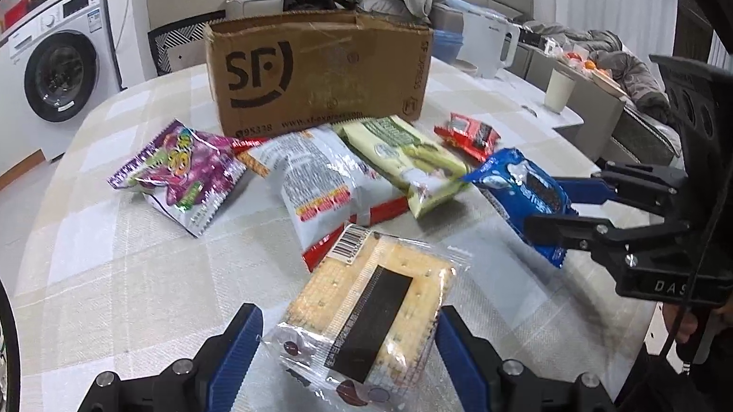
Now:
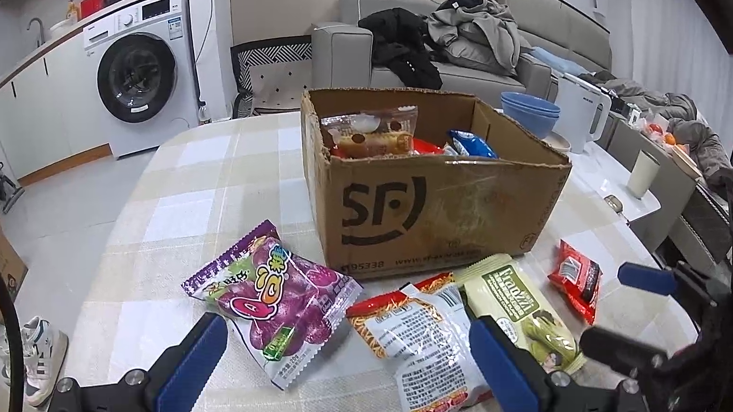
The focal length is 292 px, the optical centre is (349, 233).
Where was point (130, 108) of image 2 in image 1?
[57, 107]
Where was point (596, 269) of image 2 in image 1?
[487, 127]
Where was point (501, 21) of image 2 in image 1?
out of view
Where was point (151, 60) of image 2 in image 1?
[74, 56]
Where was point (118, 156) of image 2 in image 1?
[51, 159]
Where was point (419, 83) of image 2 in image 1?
hidden
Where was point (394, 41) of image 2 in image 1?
[305, 2]
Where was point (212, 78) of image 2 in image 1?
[132, 63]
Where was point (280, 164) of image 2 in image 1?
[193, 97]
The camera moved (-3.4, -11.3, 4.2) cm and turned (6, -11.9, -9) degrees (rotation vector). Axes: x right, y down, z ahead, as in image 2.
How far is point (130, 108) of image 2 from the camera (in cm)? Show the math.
Match in image 1: (57, 107)
Lens distortion: too large to triangulate
Estimated depth ≈ 136.7 cm
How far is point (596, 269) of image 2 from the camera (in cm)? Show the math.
Match in image 1: (487, 127)
Lens distortion: too large to triangulate
Estimated depth ≈ 25.4 cm
